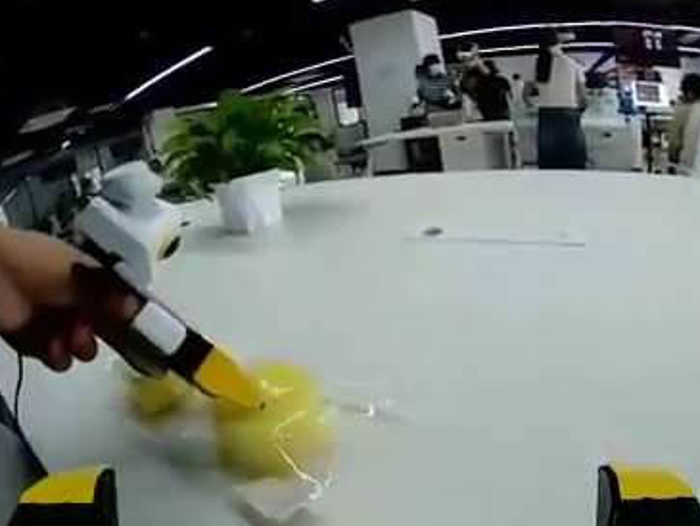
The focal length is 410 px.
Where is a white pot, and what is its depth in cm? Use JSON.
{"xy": [250, 202], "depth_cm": 85.2}
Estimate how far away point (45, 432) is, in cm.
30.3
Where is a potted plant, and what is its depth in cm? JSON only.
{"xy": [229, 150], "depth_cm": 77.0}
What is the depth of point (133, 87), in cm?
481.9
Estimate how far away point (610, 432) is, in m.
0.213
